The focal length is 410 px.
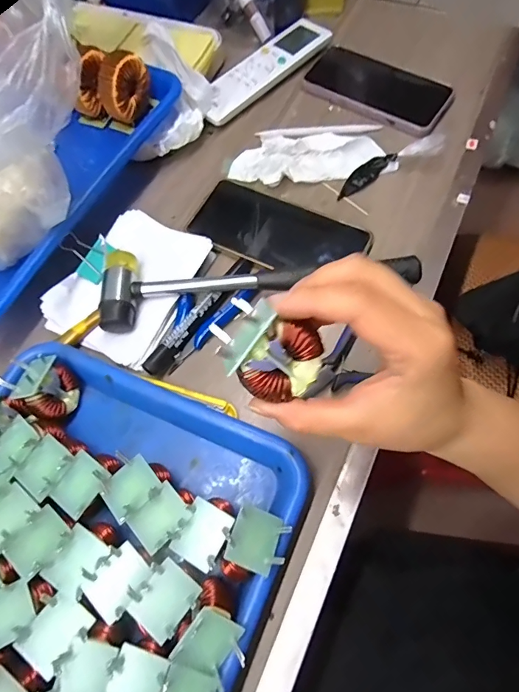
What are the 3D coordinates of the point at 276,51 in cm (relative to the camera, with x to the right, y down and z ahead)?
(2.0, -33.6, 47.2)

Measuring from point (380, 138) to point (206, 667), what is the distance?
490 millimetres

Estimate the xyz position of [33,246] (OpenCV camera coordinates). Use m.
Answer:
(-0.193, -0.085, 0.353)

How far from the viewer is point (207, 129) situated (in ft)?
1.50

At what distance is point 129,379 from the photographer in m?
0.32

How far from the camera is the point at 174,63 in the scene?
0.41 metres

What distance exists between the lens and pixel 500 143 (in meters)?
1.13

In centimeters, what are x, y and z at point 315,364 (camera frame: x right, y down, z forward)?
(2.7, 0.9, 19.8)

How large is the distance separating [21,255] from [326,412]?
0.965 ft

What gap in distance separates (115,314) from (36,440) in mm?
111

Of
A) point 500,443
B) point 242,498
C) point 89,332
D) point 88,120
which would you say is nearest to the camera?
point 500,443

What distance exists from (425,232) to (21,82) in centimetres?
33.9

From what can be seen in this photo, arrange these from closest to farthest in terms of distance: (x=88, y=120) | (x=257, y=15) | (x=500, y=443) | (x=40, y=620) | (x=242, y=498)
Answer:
(x=500, y=443), (x=40, y=620), (x=242, y=498), (x=88, y=120), (x=257, y=15)

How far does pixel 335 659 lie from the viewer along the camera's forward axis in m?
0.37

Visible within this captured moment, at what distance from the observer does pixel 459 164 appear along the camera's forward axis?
0.42 metres

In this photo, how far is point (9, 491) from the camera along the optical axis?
0.908 feet

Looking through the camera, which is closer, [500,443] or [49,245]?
[500,443]

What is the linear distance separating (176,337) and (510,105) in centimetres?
120.1

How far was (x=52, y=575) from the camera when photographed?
0.835ft

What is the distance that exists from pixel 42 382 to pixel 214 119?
0.32m

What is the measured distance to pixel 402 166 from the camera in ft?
1.37

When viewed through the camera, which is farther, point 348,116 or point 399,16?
point 399,16

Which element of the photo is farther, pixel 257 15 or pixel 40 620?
pixel 257 15
